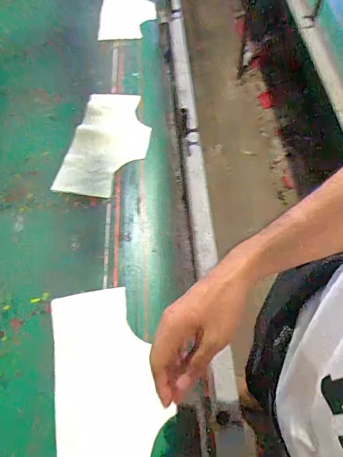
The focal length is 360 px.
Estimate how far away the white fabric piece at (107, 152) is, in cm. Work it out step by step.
Edge pixels: (132, 95), (89, 196)
True span ≈ 22.3 cm
Span in pixels = √((132 − 89)² + (196 − 95)²) = 110 px
Depth = focal length × true span / span in pixels = 360 × 22.3 / 110 = 73.0 cm
